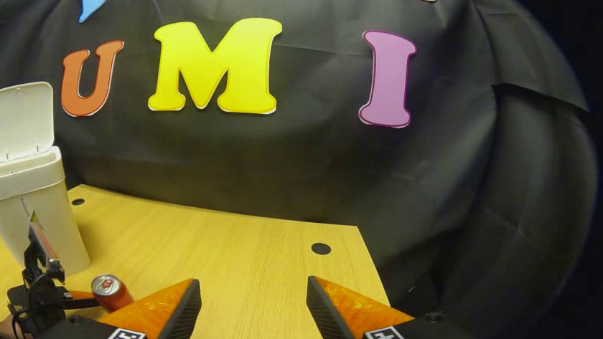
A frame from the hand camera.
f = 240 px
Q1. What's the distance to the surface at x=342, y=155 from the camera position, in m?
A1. 0.618 m

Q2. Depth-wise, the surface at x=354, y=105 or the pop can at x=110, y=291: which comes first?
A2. The pop can at x=110, y=291

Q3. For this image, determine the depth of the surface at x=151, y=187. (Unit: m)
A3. 0.619 m

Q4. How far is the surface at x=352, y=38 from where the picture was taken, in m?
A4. 0.504 m

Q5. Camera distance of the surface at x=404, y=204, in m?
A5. 0.687 m

